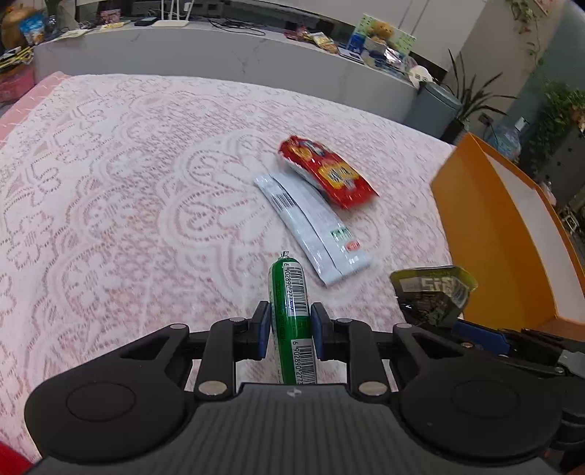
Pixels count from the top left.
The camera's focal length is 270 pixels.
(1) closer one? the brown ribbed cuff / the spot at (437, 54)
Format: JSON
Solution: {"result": null}
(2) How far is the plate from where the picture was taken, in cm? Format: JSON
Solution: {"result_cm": null}
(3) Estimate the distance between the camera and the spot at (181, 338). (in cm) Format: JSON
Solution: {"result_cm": 8.6}
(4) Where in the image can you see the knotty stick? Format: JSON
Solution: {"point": null}
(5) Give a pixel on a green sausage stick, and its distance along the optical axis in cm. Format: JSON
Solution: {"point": [293, 292], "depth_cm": 14.1}
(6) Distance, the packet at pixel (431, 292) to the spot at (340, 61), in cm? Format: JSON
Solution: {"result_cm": 143.0}
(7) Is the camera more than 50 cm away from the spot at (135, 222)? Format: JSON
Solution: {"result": false}
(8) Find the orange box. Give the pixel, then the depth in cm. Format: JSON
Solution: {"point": [494, 238], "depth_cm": 24.1}
